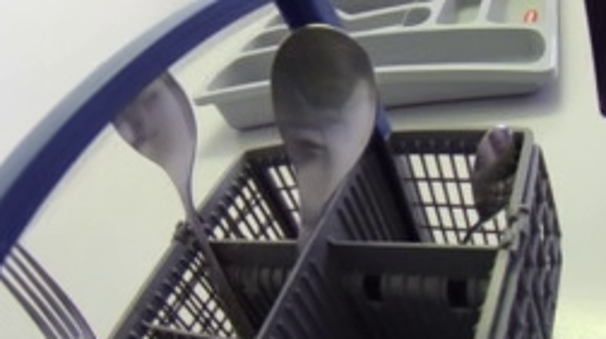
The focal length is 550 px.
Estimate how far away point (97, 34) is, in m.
0.717
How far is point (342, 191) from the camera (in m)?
0.220
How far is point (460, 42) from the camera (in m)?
0.483
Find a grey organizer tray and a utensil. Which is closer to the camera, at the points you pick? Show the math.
Grey organizer tray: at (455, 27), depth: about 47.6 cm
Utensil: at (321, 66), depth: about 18.0 cm
Depths: 18.0 < 47.6
Closer: utensil
